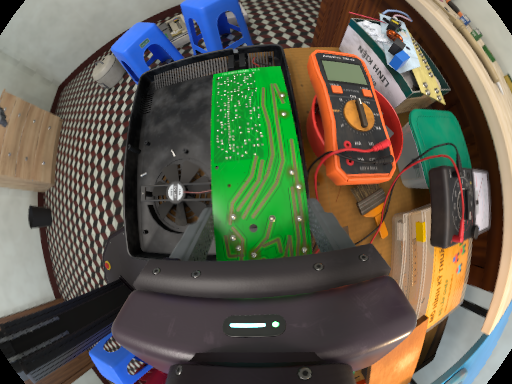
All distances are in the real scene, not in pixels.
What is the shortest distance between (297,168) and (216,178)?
0.073 m

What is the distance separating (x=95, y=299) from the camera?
41.4cm

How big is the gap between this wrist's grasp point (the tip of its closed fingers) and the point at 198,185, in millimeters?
150

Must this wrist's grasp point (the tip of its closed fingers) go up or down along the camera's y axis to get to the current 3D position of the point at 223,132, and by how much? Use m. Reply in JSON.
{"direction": "up", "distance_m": 0.077}

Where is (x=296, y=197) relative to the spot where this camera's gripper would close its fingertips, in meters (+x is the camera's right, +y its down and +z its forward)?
(0.030, -0.014, -0.011)

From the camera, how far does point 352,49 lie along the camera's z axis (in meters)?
0.259

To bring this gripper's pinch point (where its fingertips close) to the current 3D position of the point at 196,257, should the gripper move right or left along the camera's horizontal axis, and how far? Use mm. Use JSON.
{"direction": "left", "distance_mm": 43}

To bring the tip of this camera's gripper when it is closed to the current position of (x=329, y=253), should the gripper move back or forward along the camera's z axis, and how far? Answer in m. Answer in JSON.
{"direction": "back", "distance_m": 0.092}

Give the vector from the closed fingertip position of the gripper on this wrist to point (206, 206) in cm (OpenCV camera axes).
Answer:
(-8.0, 0.3, 10.5)

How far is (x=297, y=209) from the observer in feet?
0.490

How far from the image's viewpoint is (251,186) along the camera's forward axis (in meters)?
0.156

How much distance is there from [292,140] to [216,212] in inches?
3.73

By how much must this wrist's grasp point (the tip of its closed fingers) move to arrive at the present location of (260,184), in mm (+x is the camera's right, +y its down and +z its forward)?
(0, -26, -7)

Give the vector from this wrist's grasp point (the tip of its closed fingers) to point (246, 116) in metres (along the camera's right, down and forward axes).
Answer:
(-0.014, -0.094, 0.006)

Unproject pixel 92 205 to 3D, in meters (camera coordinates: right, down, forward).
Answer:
(-1.222, 0.101, 0.960)

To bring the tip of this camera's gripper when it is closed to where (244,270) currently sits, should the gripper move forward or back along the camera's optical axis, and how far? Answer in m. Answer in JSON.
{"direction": "back", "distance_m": 0.094}

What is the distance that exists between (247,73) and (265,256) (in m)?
0.197

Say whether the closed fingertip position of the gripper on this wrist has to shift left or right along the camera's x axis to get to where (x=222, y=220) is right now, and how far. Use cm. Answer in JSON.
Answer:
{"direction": "left", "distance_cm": 3.3}

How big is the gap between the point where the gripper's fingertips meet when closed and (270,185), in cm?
2.7

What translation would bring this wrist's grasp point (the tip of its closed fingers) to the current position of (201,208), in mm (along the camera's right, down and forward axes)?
(-89, 7, 109)
